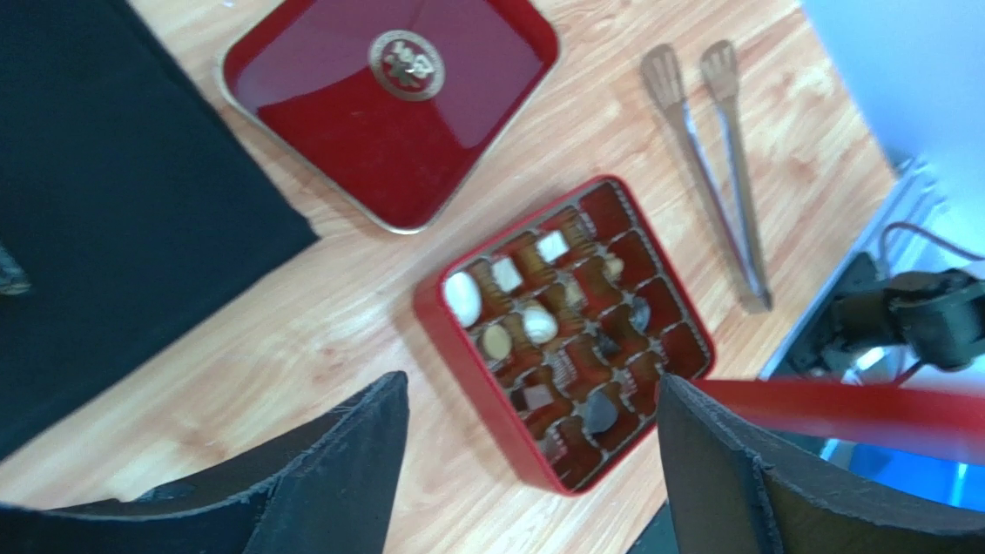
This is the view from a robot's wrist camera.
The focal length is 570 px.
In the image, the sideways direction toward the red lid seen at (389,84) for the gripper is left.
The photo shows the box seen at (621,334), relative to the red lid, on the right.
